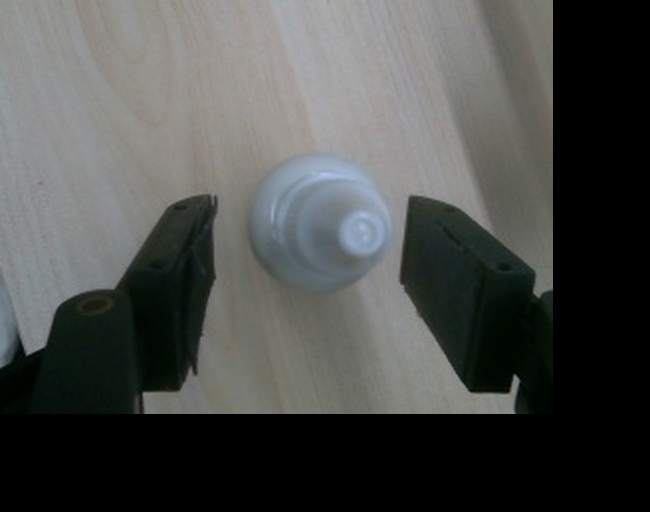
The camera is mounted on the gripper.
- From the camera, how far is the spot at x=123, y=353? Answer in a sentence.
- From the lens, the spot at x=123, y=353 is about 5.7 centimetres away.
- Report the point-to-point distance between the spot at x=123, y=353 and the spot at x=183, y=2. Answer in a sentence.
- Taking depth into account, the spot at x=123, y=353 and the spot at x=183, y=2 are 11.8 centimetres apart.
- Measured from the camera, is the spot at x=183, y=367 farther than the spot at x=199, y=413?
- No
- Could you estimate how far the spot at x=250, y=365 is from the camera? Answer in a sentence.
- The spot at x=250, y=365 appears at a camera distance of 14.1 centimetres.
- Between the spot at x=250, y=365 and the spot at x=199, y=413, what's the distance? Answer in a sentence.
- In the real scene, the spot at x=250, y=365 and the spot at x=199, y=413 are separated by 2.3 centimetres, point to point.
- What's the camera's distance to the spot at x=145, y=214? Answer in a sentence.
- The camera sees the spot at x=145, y=214 at a depth of 13.8 centimetres.
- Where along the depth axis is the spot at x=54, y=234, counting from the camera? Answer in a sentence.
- The estimated depth of the spot at x=54, y=234 from the camera is 13.6 centimetres.
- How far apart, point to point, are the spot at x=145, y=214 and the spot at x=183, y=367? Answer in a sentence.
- Going straight from the spot at x=145, y=214 to the spot at x=183, y=367 covers 7.3 centimetres.
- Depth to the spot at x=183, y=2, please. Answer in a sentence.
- Relative to the camera, the spot at x=183, y=2 sits at a depth of 13.8 centimetres.
